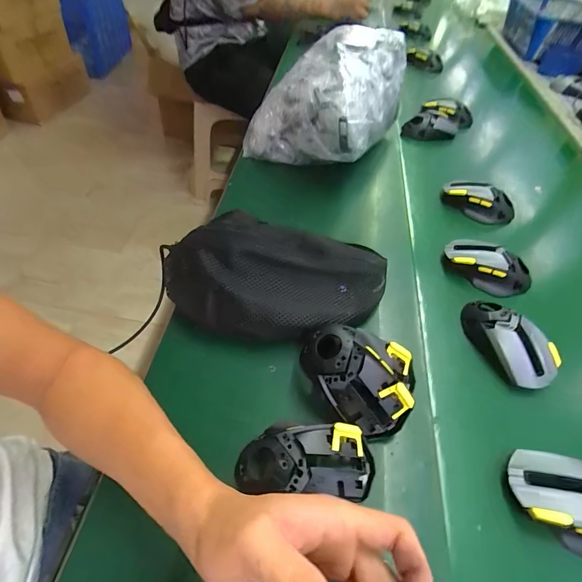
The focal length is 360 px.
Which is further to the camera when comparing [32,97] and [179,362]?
[32,97]

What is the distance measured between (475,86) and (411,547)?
80.41 inches

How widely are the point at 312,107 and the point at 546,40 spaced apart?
90.1 centimetres

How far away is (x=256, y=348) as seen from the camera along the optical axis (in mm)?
402

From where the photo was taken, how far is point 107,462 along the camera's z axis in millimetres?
285

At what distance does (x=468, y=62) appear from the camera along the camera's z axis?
150.8cm

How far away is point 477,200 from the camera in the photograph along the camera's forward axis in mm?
572

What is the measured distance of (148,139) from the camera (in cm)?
181.3

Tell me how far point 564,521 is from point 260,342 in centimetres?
30.7

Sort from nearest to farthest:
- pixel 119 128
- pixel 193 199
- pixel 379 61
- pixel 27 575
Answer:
pixel 27 575 < pixel 379 61 < pixel 193 199 < pixel 119 128

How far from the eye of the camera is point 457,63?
5.166 feet

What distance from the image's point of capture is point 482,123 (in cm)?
200.9

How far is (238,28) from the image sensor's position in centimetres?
115.5

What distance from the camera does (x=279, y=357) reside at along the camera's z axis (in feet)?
1.296

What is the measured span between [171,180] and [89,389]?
1547 mm

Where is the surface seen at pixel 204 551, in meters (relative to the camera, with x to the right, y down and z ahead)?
(-0.048, 0.147, 0.202)

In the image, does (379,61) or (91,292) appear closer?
(379,61)

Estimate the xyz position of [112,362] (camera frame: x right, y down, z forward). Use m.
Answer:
(-0.168, 0.067, 0.337)

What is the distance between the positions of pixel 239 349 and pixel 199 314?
0.200ft

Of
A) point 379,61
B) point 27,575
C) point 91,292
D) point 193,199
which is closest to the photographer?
point 27,575

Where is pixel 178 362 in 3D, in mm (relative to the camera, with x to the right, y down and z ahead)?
(-128, 82, 411)

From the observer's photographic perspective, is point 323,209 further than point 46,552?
Yes

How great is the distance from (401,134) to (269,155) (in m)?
0.313
